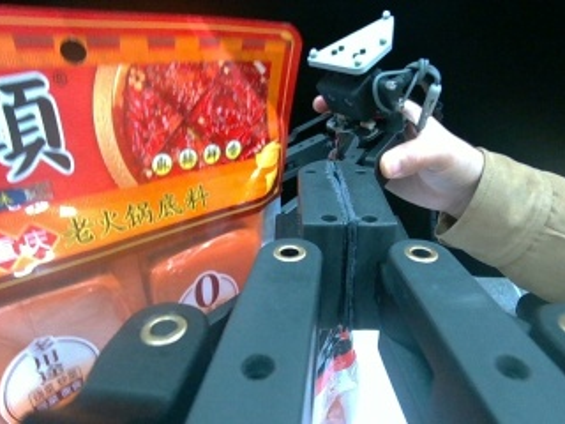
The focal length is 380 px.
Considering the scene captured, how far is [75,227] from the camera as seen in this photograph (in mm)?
146

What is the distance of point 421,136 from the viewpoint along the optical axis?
0.279m

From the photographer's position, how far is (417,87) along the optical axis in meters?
0.284

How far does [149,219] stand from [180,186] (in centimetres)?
1.9

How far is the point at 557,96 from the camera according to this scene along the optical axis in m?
0.858

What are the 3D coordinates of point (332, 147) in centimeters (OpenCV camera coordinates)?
(4.0, -5.1, 30.2)

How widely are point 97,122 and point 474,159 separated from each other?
27.1 cm

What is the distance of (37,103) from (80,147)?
0.061ft

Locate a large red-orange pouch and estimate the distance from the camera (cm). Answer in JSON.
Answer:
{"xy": [99, 177], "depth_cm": 14.8}

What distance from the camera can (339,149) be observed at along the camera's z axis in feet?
0.968

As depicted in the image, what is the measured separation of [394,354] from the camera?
76mm

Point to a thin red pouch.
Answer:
(334, 375)

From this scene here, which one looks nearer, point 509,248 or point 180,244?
point 180,244

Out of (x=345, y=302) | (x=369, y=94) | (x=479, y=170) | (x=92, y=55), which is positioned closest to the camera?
(x=345, y=302)

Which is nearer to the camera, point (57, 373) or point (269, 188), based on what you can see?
point (57, 373)

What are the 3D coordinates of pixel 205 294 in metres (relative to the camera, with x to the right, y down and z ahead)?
(-0.037, 0.040, 0.188)

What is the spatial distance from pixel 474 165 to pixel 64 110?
28.2 centimetres

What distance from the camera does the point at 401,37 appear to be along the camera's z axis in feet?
2.809

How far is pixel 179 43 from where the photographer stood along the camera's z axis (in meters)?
0.151
